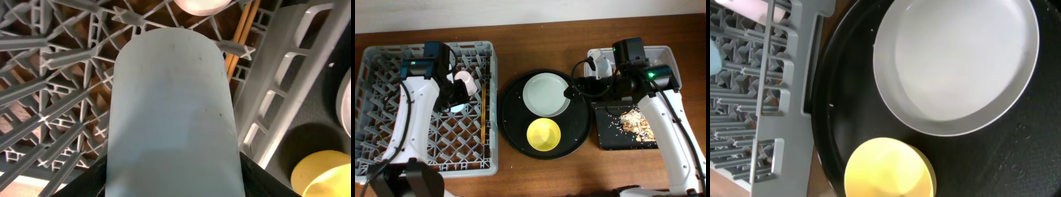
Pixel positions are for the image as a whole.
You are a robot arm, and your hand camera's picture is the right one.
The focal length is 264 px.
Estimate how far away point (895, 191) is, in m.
0.356
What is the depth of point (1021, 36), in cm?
27.2
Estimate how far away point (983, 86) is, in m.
0.295
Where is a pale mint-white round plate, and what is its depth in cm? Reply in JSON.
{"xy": [956, 56], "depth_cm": 30.8}
